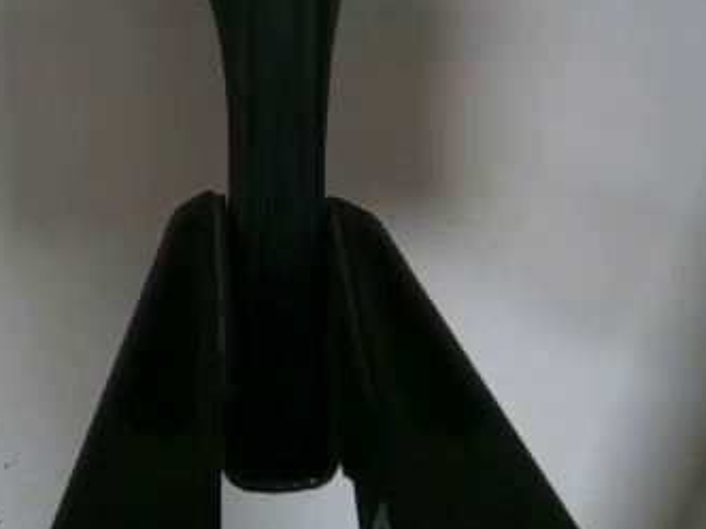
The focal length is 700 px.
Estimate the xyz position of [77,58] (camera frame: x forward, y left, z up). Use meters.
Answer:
(0.140, 0.059, 0.044)

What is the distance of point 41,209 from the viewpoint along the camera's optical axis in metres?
0.149

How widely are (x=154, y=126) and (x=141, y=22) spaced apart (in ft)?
0.073

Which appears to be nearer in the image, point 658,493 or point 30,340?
point 30,340

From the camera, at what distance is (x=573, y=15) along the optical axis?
0.157m

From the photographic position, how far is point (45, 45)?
0.452ft

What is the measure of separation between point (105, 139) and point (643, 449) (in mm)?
160

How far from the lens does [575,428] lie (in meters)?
0.194

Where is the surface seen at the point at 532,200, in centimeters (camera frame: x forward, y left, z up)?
(17.0, -4.0, 1.5)

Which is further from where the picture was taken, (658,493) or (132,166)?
(658,493)

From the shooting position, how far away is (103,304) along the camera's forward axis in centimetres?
15.8

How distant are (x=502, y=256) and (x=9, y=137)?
0.385 ft

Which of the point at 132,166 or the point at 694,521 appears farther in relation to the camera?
the point at 694,521

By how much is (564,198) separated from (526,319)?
0.031 metres

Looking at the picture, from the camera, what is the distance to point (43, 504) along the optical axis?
169 millimetres

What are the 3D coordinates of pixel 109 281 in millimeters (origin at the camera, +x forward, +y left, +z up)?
(157, 57, -4)

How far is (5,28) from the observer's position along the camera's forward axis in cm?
13.5

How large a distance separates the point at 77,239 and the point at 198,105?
0.042 m

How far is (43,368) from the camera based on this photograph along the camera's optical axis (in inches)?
6.29

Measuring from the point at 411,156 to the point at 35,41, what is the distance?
0.283 ft

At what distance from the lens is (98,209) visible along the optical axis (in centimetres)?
15.1
